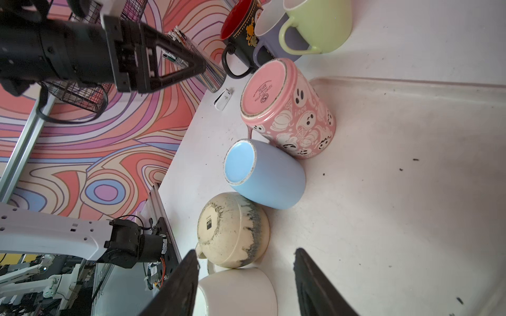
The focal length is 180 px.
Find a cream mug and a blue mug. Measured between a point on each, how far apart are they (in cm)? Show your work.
Cream mug: at (232, 230), depth: about 22.8 cm
Blue mug: at (265, 175), depth: about 21.1 cm
Offset in the image plane: about 7.9 cm
Depth offset = 22.8 - 21.1 = 1.7 cm
Distance = sqrt(offset in the image plane^2 + depth offset^2) = sqrt(7.9^2 + 1.7^2) = 8.1 cm
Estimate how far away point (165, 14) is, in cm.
58.8
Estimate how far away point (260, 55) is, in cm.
36.5
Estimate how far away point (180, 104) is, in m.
0.698
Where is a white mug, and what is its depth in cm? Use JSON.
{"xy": [238, 292], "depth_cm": 20.9}
